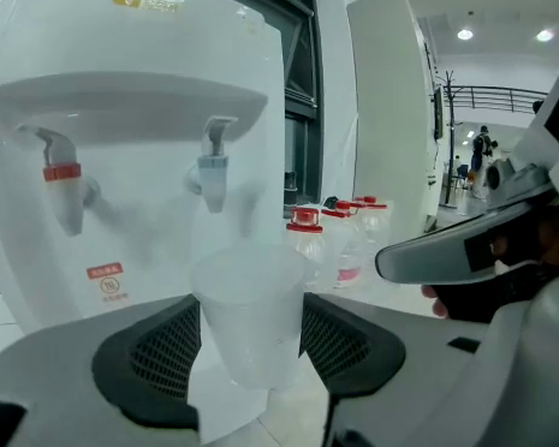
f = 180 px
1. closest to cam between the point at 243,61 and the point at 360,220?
the point at 243,61
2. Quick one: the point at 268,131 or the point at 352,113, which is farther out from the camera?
the point at 352,113
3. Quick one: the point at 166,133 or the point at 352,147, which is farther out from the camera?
the point at 352,147
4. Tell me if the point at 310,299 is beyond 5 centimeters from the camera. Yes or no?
yes
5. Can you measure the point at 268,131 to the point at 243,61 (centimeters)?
7.6 centimeters
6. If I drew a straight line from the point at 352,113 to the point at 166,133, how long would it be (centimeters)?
121.5 centimeters
